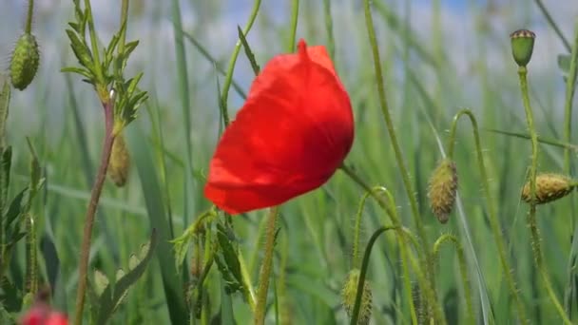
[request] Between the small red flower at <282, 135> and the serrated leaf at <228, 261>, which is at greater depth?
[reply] serrated leaf
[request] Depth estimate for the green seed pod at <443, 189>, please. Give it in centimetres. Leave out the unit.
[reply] 45.2
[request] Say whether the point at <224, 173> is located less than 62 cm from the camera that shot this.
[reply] Yes.
